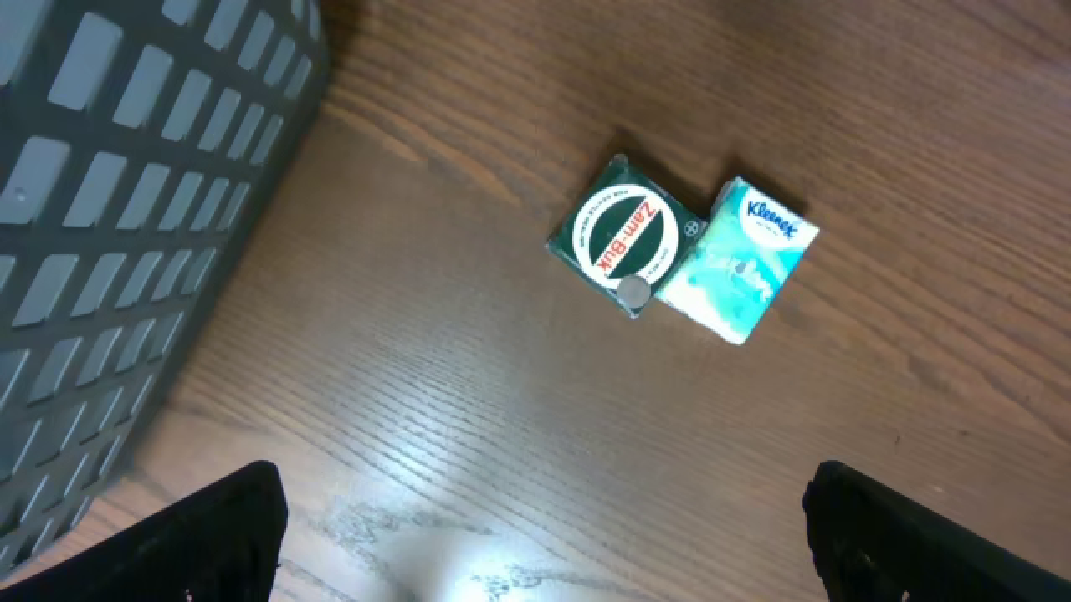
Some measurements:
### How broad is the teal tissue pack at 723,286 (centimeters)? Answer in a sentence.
The estimated width of the teal tissue pack at 723,286 is 4.7 centimeters.

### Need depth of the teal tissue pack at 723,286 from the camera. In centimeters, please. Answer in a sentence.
The depth of the teal tissue pack at 723,286 is 28.0 centimeters.

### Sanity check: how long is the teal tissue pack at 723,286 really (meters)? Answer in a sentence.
Lengthwise, the teal tissue pack at 723,286 comes in at around 0.074 meters.

